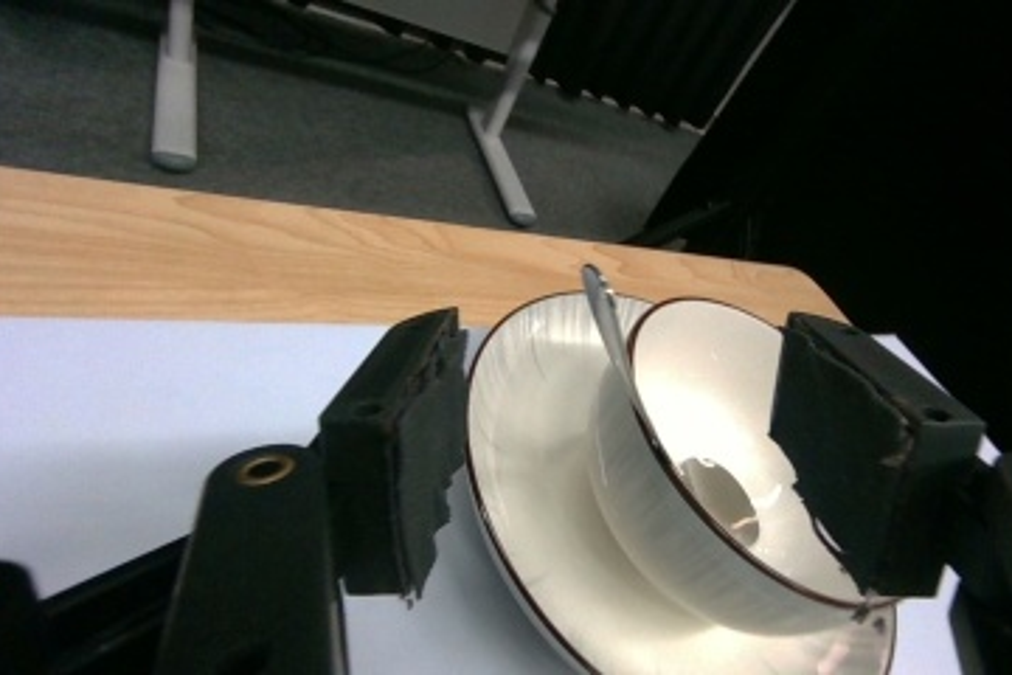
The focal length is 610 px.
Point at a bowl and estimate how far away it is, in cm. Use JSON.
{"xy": [715, 532], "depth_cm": 15.2}
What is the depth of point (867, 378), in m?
0.085
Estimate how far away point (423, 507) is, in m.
0.082
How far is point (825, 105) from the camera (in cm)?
123.0
